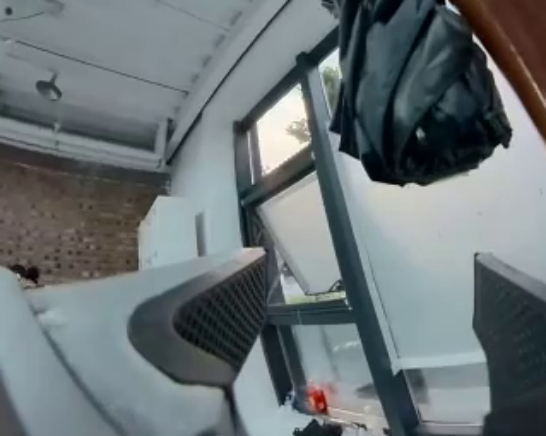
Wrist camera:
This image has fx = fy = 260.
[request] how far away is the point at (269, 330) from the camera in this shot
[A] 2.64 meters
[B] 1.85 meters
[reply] [B] 1.85 meters
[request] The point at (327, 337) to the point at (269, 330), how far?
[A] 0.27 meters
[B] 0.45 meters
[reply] [B] 0.45 meters
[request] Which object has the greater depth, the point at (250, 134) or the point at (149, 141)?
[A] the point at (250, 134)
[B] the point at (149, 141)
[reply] [B] the point at (149, 141)
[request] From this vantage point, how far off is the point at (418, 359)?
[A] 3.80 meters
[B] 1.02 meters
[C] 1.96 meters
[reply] [B] 1.02 meters
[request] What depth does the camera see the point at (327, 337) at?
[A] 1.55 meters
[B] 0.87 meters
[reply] [A] 1.55 meters
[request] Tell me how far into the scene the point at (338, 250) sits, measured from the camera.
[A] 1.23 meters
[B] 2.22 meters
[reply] [A] 1.23 meters
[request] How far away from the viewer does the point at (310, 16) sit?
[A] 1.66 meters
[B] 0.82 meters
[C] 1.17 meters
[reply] [C] 1.17 meters
